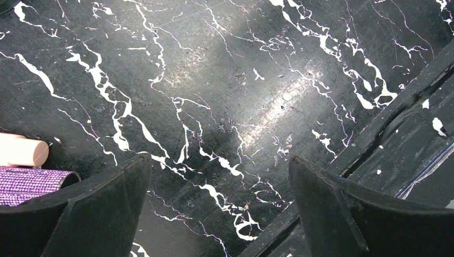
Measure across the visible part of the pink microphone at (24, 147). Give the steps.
Physical span ≈ 2.8 cm
Edges: (24, 136), (24, 165)
Apparent span = 165 - 136 = 29 px
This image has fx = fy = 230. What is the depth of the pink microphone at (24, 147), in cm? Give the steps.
Depth = focal length · physical span / apparent span = 230 · 2.8 / 29 = 22.2 cm
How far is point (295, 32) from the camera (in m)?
0.247
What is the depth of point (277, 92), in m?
0.252
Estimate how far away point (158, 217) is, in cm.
25.4
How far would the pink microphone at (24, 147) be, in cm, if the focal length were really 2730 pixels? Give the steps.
Depth = focal length · physical span / apparent span = 2730 · 2.8 / 29 = 263.6 cm
